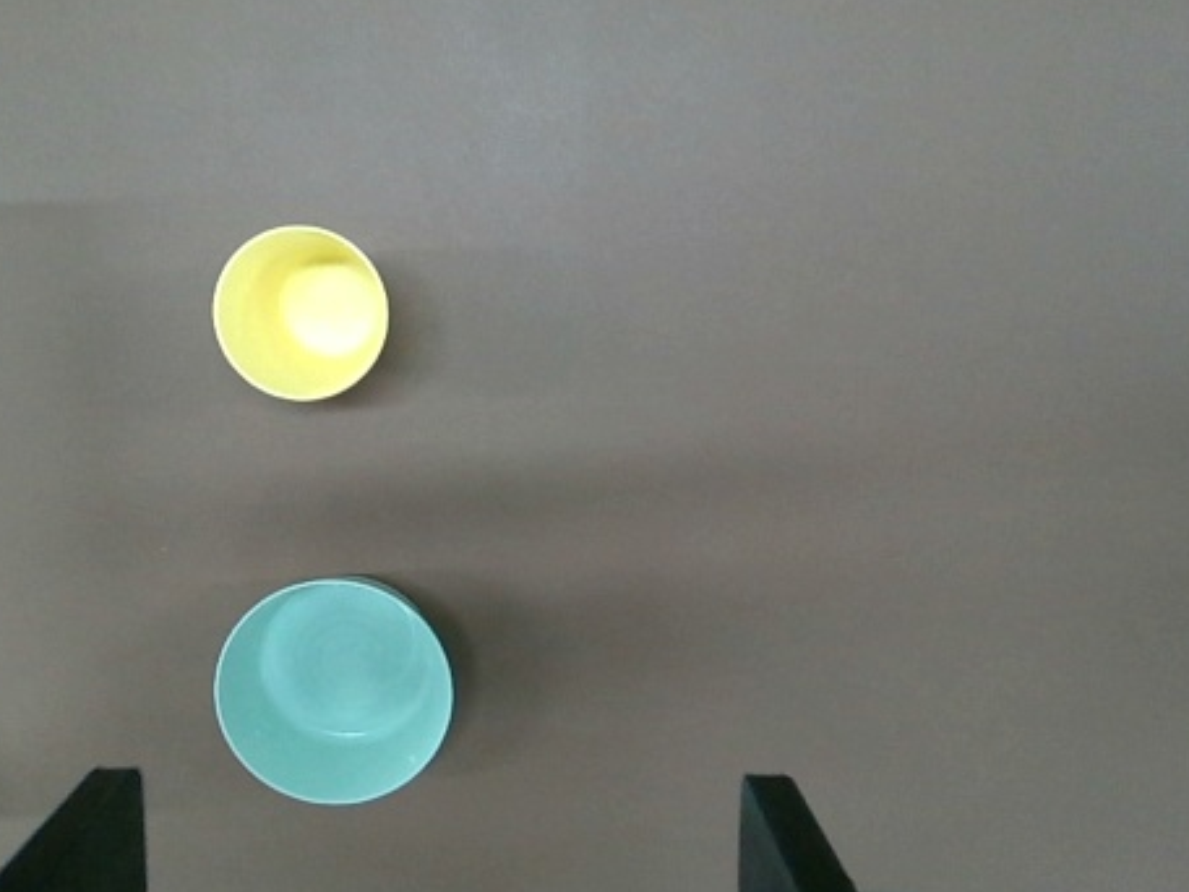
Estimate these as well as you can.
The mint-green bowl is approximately five inches in width.
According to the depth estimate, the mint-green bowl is twenty-two inches from the camera.
